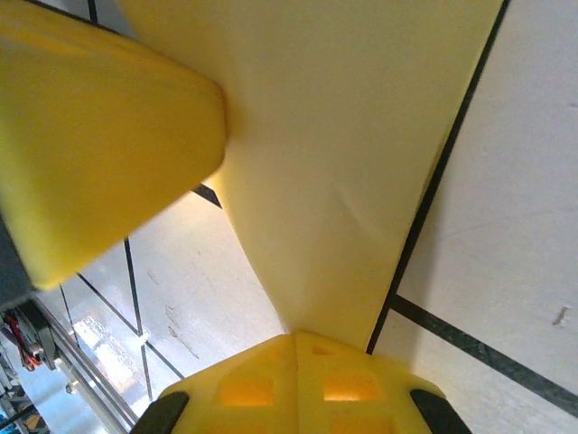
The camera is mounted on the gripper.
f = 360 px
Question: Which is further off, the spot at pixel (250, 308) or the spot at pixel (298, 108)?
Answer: spot at pixel (250, 308)

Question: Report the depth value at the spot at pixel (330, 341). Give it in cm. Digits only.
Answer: 8.3

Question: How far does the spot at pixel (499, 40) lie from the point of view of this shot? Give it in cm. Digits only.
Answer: 4.4

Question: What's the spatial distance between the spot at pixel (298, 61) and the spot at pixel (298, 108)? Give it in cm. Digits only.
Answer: 0.8

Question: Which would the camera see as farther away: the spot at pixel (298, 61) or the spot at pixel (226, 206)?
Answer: spot at pixel (226, 206)

